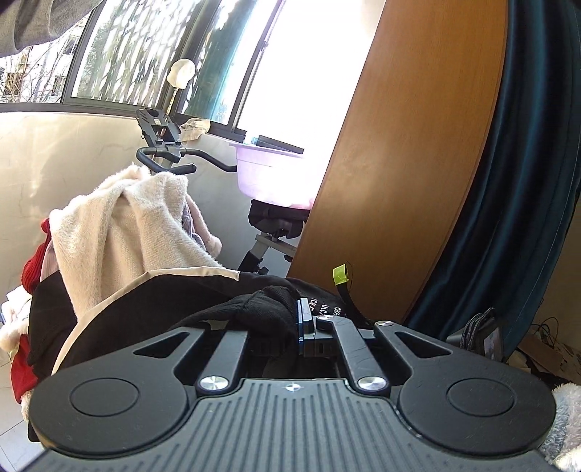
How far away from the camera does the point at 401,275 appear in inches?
21.90

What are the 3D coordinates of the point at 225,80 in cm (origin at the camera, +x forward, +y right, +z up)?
(139.9, -41.0, 97.9)

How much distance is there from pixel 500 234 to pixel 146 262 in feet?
1.997

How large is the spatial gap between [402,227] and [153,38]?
5.550ft

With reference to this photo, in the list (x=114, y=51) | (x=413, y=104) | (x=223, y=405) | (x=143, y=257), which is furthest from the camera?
(x=114, y=51)

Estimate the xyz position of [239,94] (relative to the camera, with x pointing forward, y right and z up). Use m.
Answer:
(1.361, -0.307, 0.838)

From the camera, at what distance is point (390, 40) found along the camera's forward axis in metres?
0.449

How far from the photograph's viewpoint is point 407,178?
1.680 ft

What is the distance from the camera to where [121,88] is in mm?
1147

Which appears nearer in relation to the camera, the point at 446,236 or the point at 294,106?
the point at 446,236

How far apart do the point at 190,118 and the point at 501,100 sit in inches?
62.98

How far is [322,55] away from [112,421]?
1532 mm

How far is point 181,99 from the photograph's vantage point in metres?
1.451

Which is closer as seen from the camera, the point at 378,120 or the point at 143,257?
the point at 143,257

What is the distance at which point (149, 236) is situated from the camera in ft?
1.077

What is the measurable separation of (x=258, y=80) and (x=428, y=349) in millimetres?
1574

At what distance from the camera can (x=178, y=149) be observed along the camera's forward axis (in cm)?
108.9

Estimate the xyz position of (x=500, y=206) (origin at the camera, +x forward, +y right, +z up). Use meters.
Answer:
(0.421, 0.410, 0.071)

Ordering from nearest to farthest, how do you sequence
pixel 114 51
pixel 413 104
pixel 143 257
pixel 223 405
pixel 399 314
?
pixel 223 405 < pixel 143 257 < pixel 413 104 < pixel 399 314 < pixel 114 51

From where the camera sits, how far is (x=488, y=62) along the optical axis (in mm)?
372

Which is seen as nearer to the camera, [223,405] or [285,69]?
[223,405]

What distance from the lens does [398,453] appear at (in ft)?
0.120

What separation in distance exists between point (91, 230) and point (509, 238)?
0.714 metres
